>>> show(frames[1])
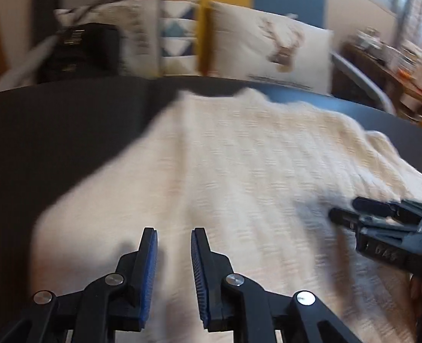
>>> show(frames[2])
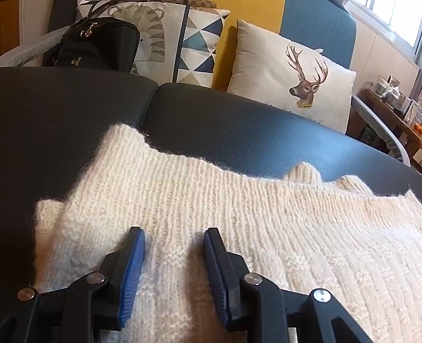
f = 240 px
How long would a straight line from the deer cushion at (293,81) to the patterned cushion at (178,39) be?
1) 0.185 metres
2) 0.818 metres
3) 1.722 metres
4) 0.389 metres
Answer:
4)
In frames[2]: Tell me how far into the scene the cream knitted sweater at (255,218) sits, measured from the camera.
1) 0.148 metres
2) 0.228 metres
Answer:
1)
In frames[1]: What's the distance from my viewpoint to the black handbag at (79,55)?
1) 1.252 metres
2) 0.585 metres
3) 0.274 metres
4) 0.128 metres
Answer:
2)
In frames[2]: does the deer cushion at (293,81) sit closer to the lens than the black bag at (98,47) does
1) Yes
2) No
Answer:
2)
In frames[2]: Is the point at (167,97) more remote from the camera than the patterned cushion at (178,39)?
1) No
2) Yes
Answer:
1)
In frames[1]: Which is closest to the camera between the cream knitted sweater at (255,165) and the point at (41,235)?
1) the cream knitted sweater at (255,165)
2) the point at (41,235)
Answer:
2)
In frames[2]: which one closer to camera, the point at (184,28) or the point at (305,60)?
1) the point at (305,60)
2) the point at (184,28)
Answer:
2)
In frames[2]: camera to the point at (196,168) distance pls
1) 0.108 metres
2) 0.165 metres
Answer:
2)
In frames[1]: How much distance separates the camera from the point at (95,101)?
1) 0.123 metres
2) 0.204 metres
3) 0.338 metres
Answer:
3)
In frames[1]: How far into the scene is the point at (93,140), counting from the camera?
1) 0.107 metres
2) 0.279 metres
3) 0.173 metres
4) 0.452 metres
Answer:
2)
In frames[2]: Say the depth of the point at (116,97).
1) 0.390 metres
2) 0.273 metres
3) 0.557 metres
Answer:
2)
